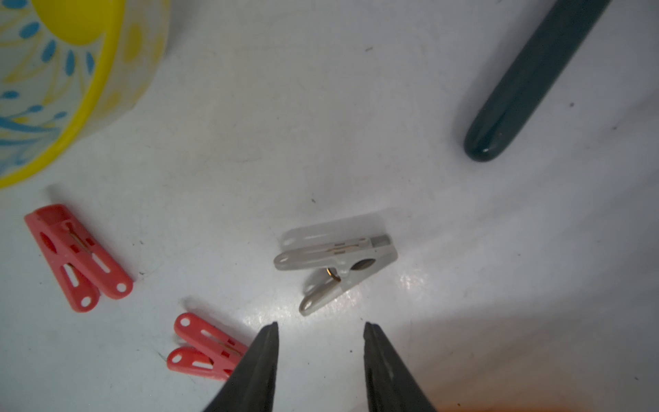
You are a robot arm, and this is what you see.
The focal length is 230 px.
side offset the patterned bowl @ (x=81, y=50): Left: 0.099 metres.
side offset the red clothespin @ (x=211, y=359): Left: 0.066 metres.
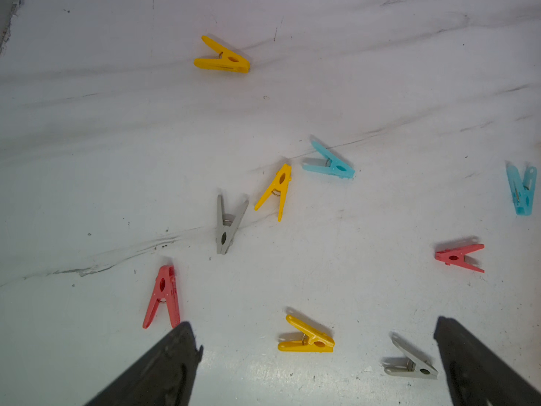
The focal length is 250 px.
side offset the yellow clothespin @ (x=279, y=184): Left: 0.029 metres.
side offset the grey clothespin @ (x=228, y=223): Left: 0.081 metres.
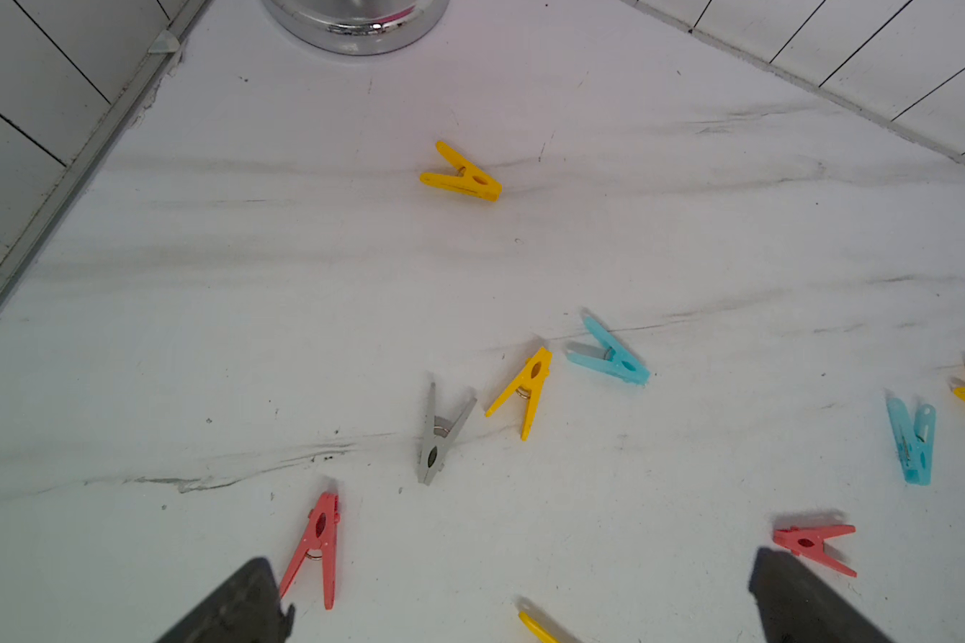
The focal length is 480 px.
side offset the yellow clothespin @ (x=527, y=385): Right: 0.017 metres.
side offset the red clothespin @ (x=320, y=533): Left: 0.103 metres.
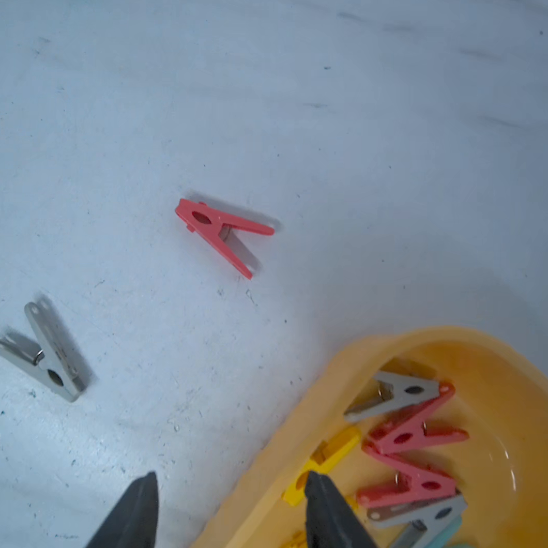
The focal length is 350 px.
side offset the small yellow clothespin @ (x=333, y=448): Right: 0.055 metres.
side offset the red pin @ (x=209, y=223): Left: 0.016 metres.
